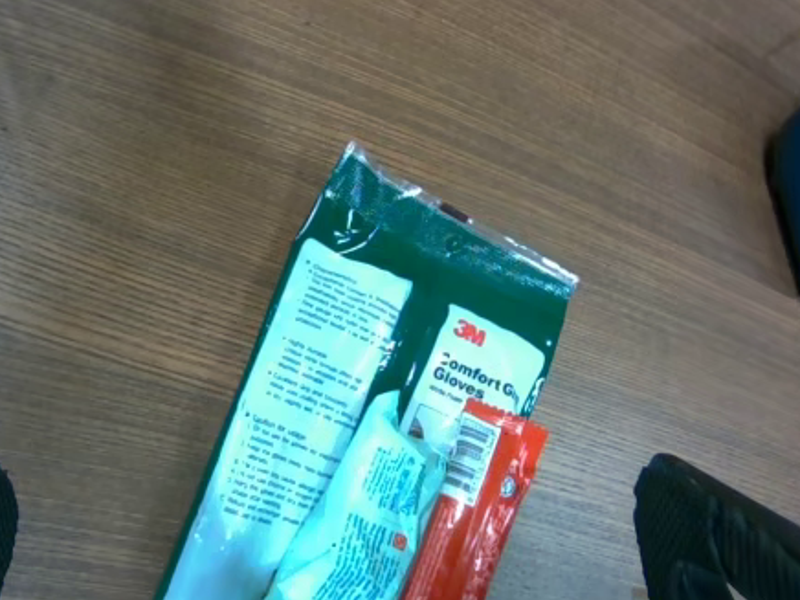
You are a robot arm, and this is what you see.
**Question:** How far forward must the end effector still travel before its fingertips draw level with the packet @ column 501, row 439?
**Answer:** Approx. 113 millimetres.

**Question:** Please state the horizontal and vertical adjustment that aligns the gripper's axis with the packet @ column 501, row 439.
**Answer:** Move 70 millimetres to the right and 87 millimetres down.

